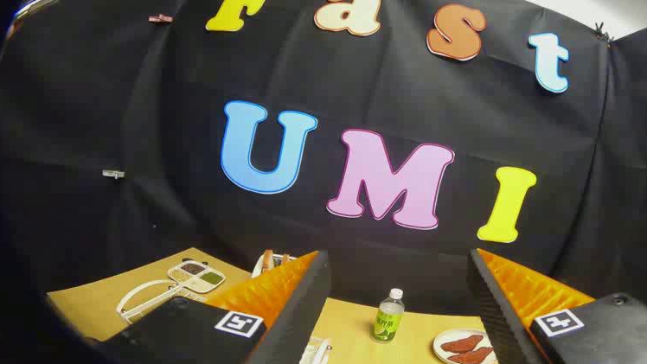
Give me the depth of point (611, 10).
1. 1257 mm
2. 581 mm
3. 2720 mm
2. 581 mm
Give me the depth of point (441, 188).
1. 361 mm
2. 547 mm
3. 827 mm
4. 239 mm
3. 827 mm
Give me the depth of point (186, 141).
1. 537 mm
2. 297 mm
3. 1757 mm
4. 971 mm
4. 971 mm
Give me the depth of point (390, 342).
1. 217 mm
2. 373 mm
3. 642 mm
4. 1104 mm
3. 642 mm
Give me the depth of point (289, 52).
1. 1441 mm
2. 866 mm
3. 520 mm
2. 866 mm
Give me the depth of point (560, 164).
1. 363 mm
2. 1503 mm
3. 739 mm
3. 739 mm
